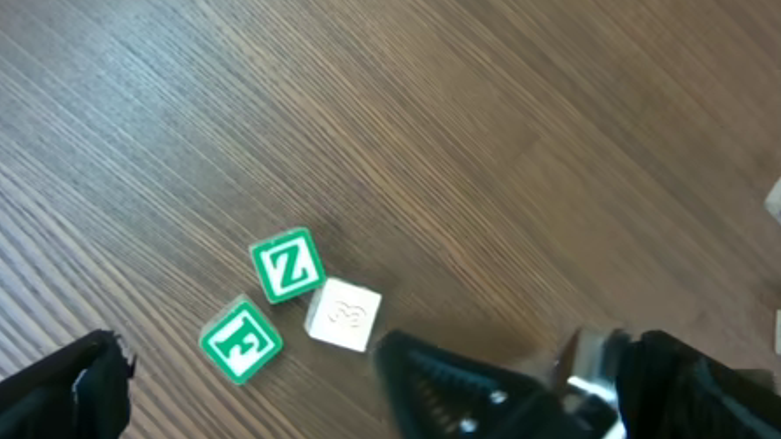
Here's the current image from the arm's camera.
Operator: What would you say the width of the pale cube is?
Robot: 1.3 inches
Operator: What's the range from the camera to the pale cube?
Robot: 11.2 inches
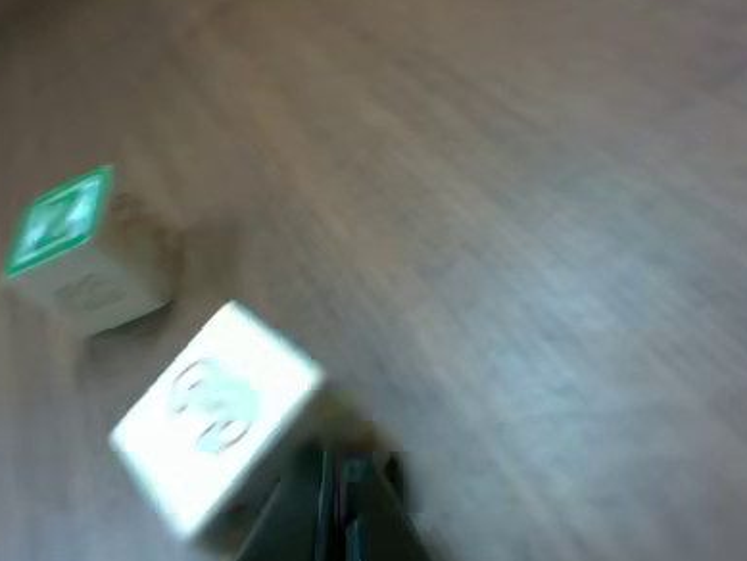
Operator: What would you say the width of the green-faced cube at (x=83, y=254) is?
Robot: 1.8 inches
Operator: What's the range from the camera to the tabletop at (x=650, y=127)?
Robot: 5.1 inches
